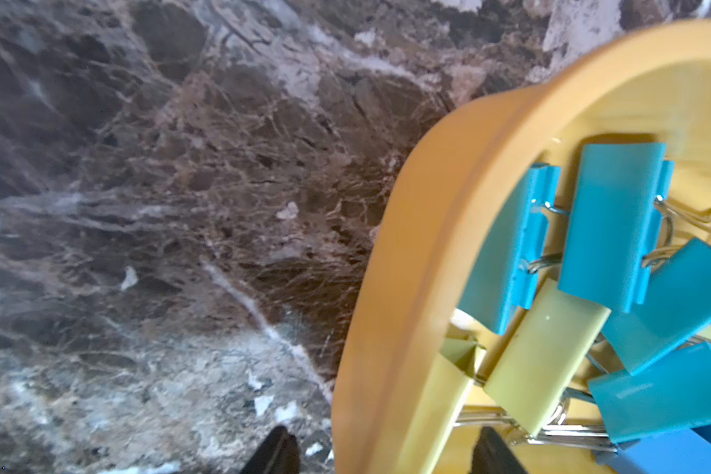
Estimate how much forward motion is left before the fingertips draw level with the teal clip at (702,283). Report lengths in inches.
1.8 in.
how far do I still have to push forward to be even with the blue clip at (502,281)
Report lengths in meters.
0.036 m.
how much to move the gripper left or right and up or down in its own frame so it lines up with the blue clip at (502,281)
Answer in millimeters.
Right by 37 mm, up by 24 mm.
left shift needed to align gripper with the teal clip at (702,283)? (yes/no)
No.
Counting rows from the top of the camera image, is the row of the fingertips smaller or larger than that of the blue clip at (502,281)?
Larger.
